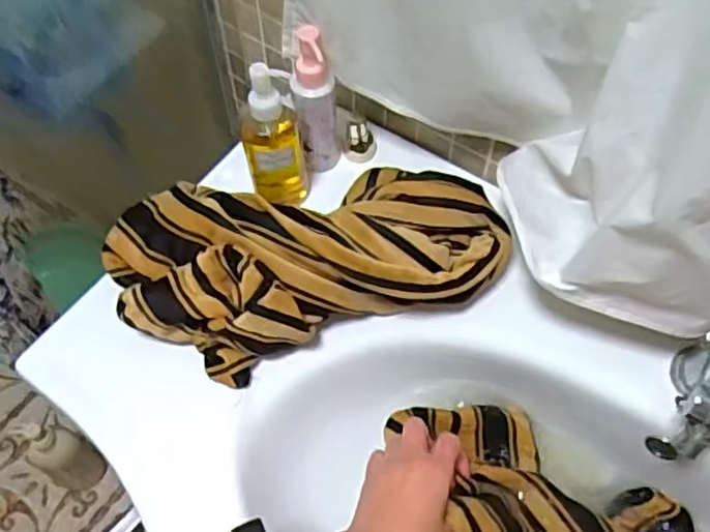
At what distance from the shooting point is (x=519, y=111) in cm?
56.8

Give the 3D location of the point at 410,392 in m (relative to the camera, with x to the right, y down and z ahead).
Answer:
(0.055, 0.126, 0.683)

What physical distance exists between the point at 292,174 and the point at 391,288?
6.39 inches

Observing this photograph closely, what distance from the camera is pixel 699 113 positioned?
0.369 m

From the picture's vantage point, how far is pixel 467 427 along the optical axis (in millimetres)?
669

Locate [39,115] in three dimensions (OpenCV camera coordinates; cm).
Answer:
(-31.2, -14.9, 68.1)

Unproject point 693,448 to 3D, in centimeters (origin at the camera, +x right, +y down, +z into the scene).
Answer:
(25.7, 13.8, 52.2)

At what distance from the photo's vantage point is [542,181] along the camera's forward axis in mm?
553

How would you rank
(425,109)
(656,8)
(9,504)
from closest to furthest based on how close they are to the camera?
(656,8)
(425,109)
(9,504)

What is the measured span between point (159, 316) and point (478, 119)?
318 millimetres

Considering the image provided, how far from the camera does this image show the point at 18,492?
1454 millimetres

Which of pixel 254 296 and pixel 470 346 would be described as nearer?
pixel 254 296

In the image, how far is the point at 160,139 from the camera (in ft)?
2.844

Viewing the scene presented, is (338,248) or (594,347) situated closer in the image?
(338,248)

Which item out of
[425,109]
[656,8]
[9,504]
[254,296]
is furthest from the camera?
[9,504]

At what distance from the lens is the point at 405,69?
1.995 ft

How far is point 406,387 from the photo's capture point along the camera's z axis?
68.1cm

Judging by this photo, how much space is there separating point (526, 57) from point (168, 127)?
0.510m

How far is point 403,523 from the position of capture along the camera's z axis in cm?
48.2

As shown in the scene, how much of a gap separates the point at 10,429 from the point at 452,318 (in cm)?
127.5

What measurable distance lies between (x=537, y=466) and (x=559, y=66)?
0.384 meters

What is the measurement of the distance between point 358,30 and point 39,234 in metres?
1.462
